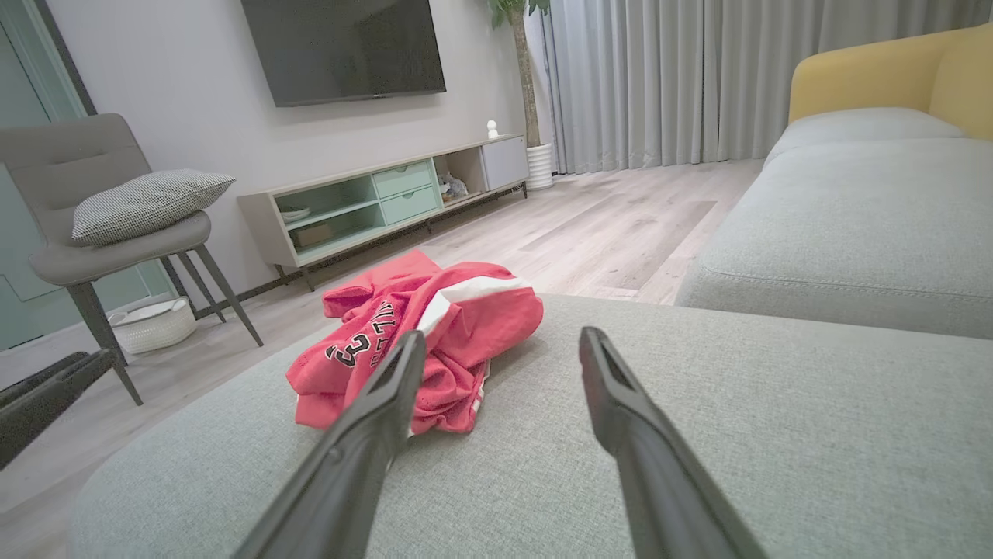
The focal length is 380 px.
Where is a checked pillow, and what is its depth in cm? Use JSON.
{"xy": [147, 203], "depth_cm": 115.8}
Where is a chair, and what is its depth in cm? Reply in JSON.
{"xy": [70, 156], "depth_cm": 124.2}
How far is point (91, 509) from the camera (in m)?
0.305
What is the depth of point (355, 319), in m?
0.321
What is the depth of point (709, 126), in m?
3.031
